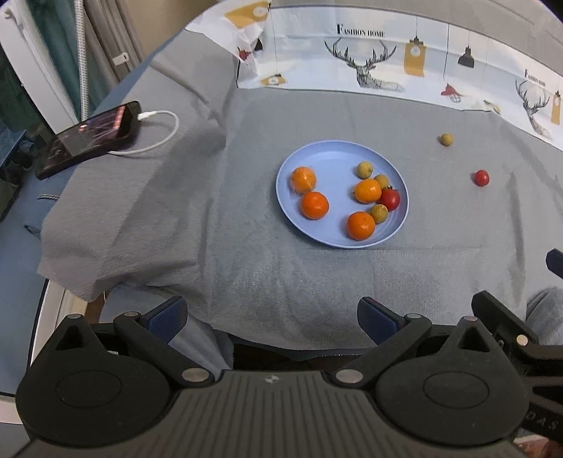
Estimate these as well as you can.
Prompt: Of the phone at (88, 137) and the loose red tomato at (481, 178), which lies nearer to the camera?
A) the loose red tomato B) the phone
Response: B

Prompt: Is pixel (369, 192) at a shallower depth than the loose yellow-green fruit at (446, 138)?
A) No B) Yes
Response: B

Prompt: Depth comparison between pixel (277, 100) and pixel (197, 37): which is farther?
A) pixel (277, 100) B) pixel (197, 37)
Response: A

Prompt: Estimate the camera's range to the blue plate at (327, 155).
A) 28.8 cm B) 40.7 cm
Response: B

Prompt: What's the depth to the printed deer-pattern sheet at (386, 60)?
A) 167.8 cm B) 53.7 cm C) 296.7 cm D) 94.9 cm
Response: B

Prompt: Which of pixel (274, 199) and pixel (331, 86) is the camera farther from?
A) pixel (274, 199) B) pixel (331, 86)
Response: B

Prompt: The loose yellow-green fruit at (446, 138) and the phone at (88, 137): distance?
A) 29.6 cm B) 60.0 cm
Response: B

